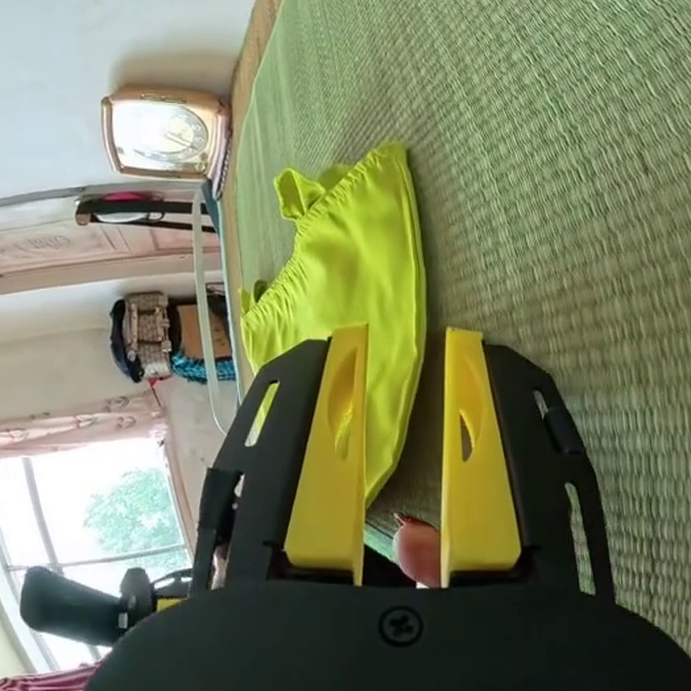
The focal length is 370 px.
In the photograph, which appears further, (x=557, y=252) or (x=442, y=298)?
(x=442, y=298)

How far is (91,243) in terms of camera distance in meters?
1.56

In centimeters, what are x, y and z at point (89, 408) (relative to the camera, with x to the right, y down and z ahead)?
(-198.0, 47.3, 248.7)

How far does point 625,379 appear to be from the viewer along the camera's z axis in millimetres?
98

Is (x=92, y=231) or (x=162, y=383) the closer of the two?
(x=92, y=231)

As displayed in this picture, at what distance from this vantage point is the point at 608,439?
10.4cm

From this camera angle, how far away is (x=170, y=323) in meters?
2.26

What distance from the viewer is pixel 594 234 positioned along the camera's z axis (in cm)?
10.4

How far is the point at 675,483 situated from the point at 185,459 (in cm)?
312.4

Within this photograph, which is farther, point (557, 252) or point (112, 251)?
point (112, 251)

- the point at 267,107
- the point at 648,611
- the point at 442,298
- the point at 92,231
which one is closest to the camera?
the point at 648,611

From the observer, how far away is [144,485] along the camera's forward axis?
2.72 meters

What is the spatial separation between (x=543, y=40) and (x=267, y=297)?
463mm

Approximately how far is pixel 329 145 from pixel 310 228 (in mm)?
95

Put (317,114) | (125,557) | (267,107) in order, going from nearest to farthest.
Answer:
(317,114) < (267,107) < (125,557)

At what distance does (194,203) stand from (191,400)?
6.622ft

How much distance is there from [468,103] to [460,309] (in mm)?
102

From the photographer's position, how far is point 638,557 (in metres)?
0.09

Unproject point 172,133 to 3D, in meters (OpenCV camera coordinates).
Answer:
(-0.507, -0.581, 0.893)

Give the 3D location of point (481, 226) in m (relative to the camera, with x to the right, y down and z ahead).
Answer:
(0.061, -0.054, 0.154)

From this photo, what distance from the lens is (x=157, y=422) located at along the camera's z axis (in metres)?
2.65

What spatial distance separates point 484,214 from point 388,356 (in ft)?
0.31

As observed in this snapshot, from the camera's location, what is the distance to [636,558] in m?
0.09
